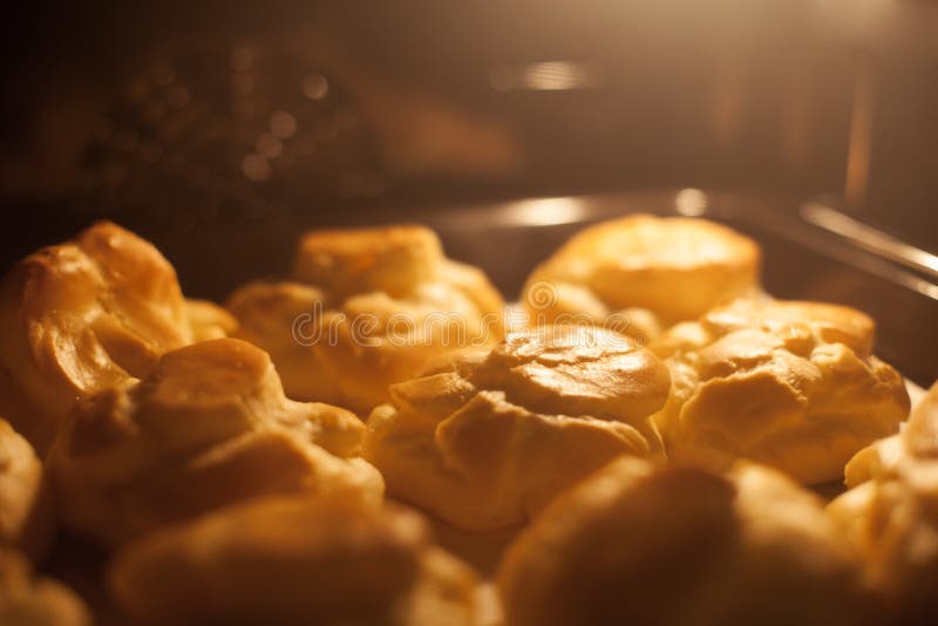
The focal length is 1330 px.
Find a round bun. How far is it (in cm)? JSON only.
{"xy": [198, 444], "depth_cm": 27.5}
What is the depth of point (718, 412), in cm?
30.6
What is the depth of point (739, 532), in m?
0.241
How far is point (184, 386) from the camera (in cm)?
28.3
